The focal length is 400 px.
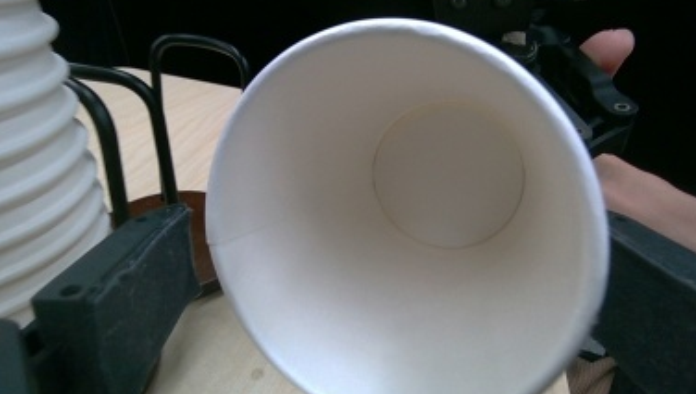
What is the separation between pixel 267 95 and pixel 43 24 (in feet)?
0.277

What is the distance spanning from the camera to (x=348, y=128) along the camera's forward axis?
111 mm

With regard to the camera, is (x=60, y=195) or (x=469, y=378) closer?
(x=469, y=378)

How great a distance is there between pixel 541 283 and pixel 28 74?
14.2 cm

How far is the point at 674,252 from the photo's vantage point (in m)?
0.077

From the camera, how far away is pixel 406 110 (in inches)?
4.80

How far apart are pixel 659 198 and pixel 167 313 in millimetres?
271

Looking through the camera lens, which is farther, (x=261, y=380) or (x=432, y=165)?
(x=261, y=380)

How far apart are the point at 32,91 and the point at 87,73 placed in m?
0.060

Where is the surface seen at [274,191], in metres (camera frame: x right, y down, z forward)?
(-0.018, -0.001, 0.100)

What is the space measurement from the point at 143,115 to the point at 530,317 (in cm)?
47.2

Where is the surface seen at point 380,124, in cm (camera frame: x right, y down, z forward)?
(1.0, -2.2, 12.5)

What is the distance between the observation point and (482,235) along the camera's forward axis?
0.138 m

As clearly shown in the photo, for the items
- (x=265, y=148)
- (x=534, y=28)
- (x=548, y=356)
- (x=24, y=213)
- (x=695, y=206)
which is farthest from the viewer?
(x=695, y=206)

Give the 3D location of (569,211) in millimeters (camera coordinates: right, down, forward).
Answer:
(41, 3, 76)

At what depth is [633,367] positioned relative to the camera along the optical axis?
0.260ft

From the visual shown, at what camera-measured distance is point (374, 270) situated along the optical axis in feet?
0.398

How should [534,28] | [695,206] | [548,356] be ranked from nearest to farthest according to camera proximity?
[548,356] → [534,28] → [695,206]

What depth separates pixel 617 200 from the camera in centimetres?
24.5

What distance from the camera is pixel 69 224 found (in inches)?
5.14

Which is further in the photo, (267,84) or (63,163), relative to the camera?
(63,163)

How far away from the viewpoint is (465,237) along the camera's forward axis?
140 millimetres

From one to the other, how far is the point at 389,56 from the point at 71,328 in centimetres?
7.3
